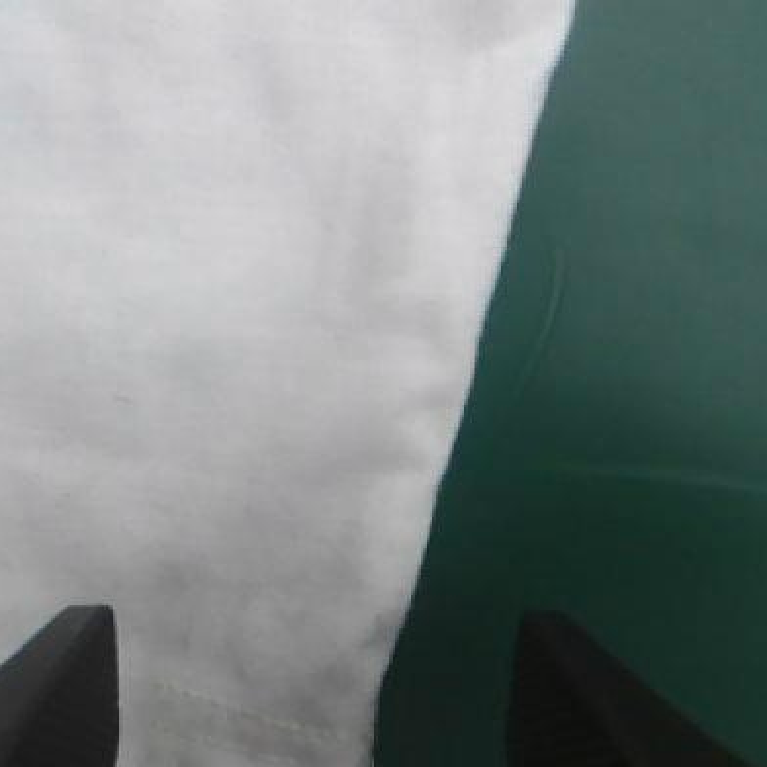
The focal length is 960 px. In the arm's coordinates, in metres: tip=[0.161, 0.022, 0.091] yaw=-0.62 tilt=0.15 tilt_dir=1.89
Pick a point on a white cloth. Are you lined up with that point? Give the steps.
White cloth: pixel (81, 302)
Going straight down, the gripper lands at: (322, 638)
Offset right in the picture ≈ -0.036 m
Offset up in the picture ≈ 0.043 m
Picture right, in the arm's axes = (cos(yaw), sin(yaw)) = (cos(-0.62), sin(-0.62)) = (0.814, -0.581)
Picture up, in the arm's axes = (-sin(yaw), cos(yaw)) = (0.581, 0.814)
Move = offset right · picture right + offset up · picture up = -0.036 · (0.814, -0.581) + 0.043 · (0.581, 0.814) = (-0.004, 0.056) m
New position = tip + move = (0.161, 0.022) + (-0.004, 0.056) = (0.157, 0.078) m
Length of the move = √((-0.004)² + 0.056²) = 0.056 m
Lined up (within 0.02 m)? 0.056 ≥ 0.02, so no
